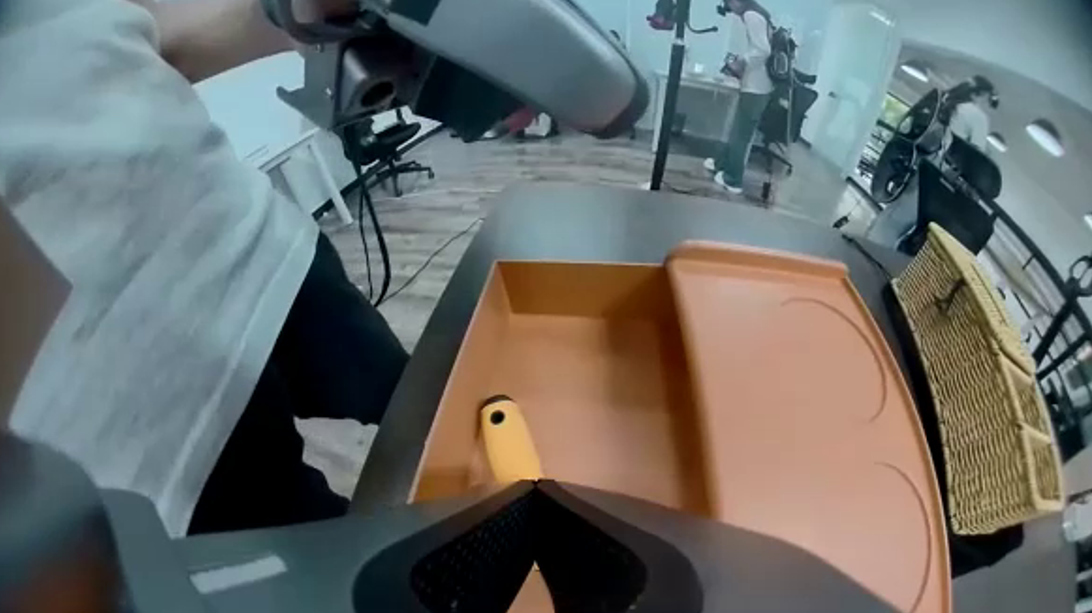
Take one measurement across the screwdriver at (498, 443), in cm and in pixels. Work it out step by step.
True size ≈ 3.1 cm
Edges: (481, 449), (531, 433)
Apparent size = √((531 - 481)² + (449 - 433)²) = 52 px
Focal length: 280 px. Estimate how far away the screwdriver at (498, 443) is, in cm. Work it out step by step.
Depth = focal length × true size / apparent size = 280 × 3.1 / 52 = 16.7 cm
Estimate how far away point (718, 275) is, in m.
0.158
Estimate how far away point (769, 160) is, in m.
2.222
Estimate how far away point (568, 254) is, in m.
0.279
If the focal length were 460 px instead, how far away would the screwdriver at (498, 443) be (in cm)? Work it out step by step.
Depth = focal length × true size / apparent size = 460 × 3.1 / 52 = 27.4 cm
